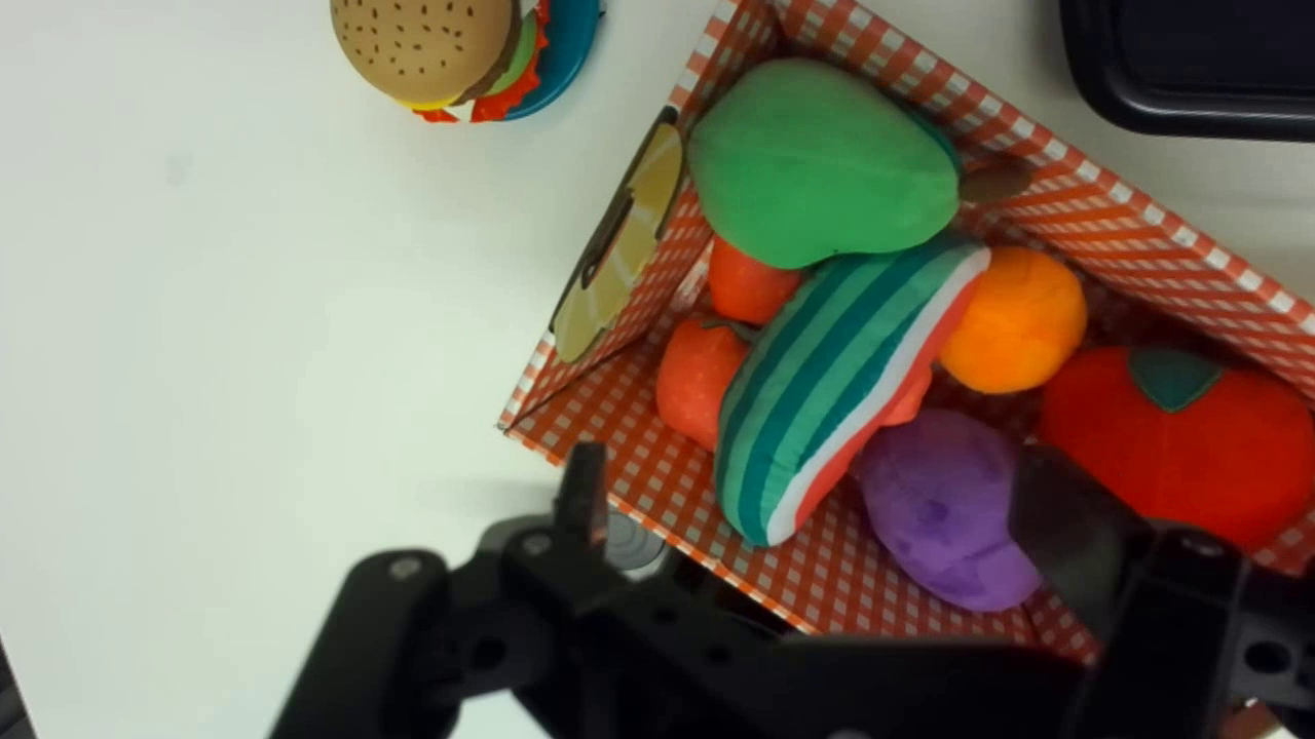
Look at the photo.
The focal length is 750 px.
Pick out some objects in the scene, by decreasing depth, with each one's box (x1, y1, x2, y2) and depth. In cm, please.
- orange plush fruit: [655, 316, 749, 452], 29.3 cm
- orange plush fruit: [708, 236, 802, 325], 28.3 cm
- toy hamburger: [331, 0, 550, 122], 27.0 cm
- orange plush fruit: [939, 246, 1087, 394], 26.9 cm
- black tray: [1059, 0, 1315, 142], 25.9 cm
- red checkered box: [499, 0, 1315, 657], 24.3 cm
- red plush tomato: [1038, 347, 1315, 551], 23.4 cm
- green plush pear: [688, 59, 959, 269], 21.6 cm

